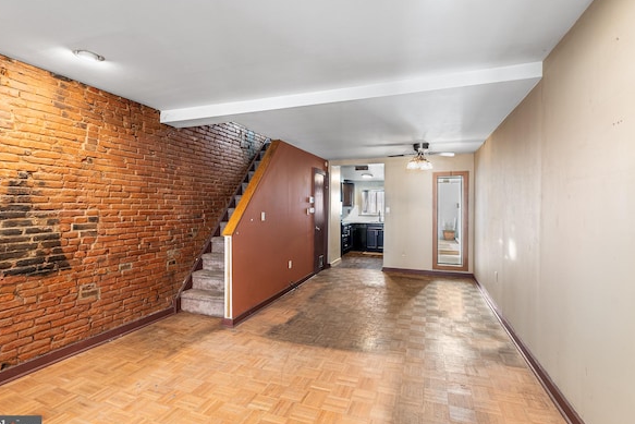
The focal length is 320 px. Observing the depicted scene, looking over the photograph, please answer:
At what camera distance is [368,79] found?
2.75 m

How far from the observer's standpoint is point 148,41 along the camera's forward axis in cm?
215

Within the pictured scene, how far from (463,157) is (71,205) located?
604cm

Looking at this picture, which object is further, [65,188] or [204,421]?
[65,188]

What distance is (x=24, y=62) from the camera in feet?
8.05

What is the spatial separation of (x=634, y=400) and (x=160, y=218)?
160 inches

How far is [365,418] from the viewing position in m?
2.07

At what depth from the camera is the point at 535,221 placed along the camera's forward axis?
2655 mm

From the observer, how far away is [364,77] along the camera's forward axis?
8.94 feet

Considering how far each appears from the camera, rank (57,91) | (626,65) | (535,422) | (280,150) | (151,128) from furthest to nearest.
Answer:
(280,150), (151,128), (57,91), (535,422), (626,65)

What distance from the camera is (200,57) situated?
2.37m

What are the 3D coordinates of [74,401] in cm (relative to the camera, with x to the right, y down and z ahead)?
(-169, 132, 220)

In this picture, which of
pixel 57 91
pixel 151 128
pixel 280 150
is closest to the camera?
pixel 57 91

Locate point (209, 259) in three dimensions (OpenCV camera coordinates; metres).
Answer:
(-1.50, 0.66, 4.38)

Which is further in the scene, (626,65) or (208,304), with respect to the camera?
(208,304)

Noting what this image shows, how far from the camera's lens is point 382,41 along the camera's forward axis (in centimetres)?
214

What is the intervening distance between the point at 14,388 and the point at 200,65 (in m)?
2.80

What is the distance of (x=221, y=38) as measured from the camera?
82.8 inches

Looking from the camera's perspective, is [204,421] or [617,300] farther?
[204,421]

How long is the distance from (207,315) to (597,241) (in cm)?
379

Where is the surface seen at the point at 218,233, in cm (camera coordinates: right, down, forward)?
(-151, 33, 477)

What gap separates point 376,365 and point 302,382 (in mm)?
669

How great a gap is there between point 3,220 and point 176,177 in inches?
69.5
